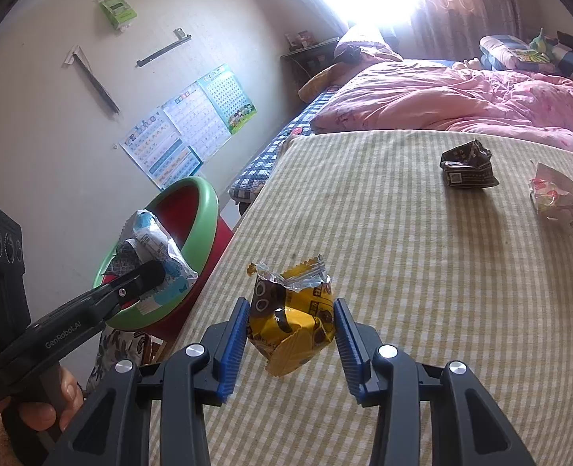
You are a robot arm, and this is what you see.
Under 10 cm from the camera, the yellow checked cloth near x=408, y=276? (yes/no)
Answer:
no
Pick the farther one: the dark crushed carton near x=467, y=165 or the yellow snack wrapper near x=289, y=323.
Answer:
dark crushed carton
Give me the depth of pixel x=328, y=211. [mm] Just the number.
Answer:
255
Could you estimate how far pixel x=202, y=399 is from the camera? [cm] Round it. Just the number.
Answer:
6
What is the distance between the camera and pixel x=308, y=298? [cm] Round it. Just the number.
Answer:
11
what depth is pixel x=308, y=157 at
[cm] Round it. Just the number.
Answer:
34
